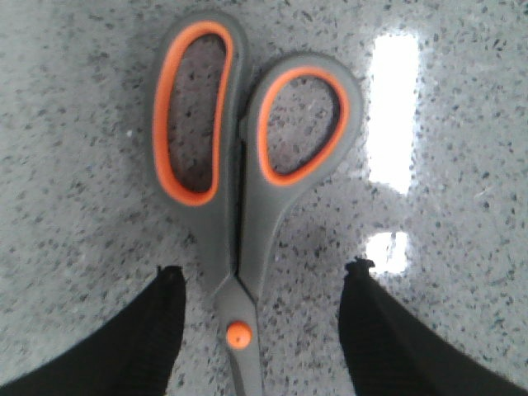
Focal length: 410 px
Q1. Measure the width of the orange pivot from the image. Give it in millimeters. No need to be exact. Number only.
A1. 10

